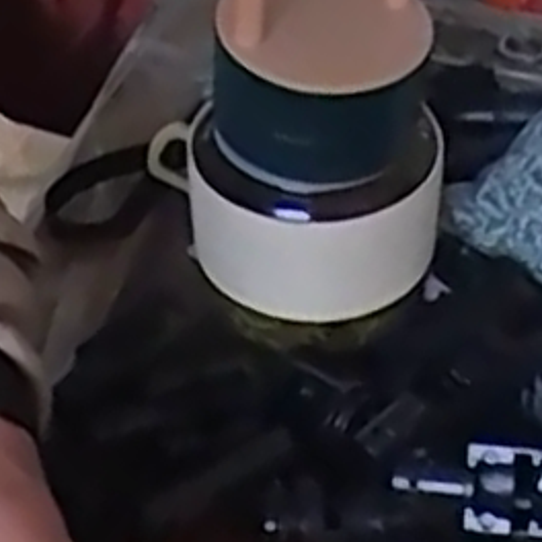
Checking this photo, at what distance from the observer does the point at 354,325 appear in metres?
0.40

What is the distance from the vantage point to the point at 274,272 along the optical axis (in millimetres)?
382

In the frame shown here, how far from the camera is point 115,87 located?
487 millimetres

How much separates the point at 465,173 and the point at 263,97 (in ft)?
0.37

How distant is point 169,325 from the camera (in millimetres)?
402

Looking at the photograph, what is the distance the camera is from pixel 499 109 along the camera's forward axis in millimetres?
441

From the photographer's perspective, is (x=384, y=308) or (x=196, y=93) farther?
(x=196, y=93)

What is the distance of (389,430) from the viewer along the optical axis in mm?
351

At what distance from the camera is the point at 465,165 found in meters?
0.43

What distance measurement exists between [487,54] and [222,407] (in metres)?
0.18

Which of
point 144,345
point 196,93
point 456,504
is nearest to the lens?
point 456,504

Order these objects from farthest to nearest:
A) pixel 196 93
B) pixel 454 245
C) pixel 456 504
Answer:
pixel 196 93 > pixel 454 245 > pixel 456 504

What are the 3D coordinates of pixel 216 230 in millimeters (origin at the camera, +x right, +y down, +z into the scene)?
(-17, -12, 386)

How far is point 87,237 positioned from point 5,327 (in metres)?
0.13

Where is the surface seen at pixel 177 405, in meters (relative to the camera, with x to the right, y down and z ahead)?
(-0.028, 0.041, 0.382)

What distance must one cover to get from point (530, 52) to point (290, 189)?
157 mm

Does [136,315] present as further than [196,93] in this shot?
No

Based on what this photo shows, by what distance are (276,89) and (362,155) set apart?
3.7cm

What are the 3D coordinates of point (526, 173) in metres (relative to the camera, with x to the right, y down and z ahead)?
(0.083, -0.032, 0.407)

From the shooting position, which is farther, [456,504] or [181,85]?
[181,85]

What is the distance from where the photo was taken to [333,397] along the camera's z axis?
375 mm

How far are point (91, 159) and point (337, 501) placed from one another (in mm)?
162

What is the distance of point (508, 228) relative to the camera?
1.347 feet
